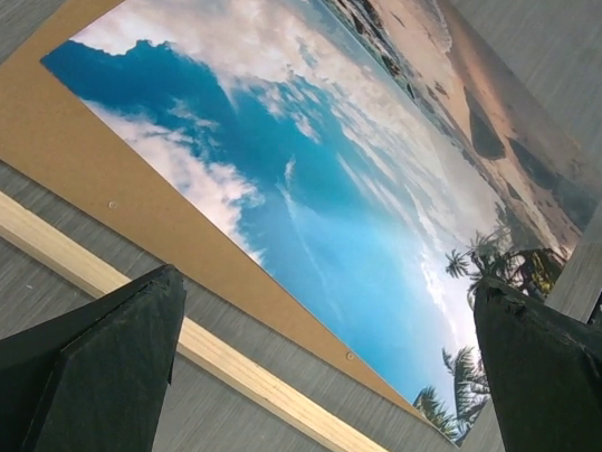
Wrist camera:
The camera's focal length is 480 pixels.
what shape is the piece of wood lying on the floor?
a long, straight strip

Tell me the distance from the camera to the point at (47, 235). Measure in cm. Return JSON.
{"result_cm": 28.2}

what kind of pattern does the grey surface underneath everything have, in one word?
streaky

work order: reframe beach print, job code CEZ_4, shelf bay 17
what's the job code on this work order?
the job code is CEZ_4.

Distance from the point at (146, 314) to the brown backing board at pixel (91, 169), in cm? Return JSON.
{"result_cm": 21.9}

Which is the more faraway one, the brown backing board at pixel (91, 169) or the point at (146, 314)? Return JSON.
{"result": "brown backing board at pixel (91, 169)"}

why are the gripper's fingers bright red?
they aren't red, they're black

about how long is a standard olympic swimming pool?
an olympic swimming pool is 50 metres long.

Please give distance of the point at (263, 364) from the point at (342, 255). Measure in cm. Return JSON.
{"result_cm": 9.5}

